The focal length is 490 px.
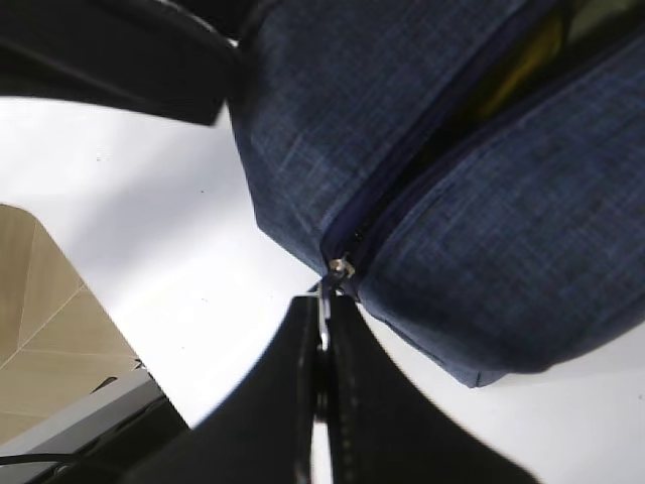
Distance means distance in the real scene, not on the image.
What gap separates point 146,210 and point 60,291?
116.9 cm

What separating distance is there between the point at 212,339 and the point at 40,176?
16.6cm

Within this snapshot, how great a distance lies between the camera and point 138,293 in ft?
1.03

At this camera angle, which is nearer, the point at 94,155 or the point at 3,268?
the point at 94,155

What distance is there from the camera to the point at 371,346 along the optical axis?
93 mm

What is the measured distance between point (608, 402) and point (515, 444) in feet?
0.18

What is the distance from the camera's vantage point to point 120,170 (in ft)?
1.07

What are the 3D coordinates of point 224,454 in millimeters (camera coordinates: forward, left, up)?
(61, 12, -28)

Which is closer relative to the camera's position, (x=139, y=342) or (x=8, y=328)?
(x=139, y=342)

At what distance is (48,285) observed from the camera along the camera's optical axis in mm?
1327

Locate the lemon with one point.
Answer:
[521,55]

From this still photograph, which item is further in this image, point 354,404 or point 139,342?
point 139,342

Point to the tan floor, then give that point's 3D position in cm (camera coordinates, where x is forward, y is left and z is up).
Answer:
[51,301], at (131.7, 72.0, -20.7)

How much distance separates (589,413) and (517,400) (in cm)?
3.7

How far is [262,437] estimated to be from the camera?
0.214ft

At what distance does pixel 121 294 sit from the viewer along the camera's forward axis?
0.32 m

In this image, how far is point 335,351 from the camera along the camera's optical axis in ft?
0.30

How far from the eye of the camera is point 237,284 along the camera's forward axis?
11.90 inches

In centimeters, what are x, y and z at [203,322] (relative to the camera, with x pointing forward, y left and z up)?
(30.4, 7.5, -6.1)
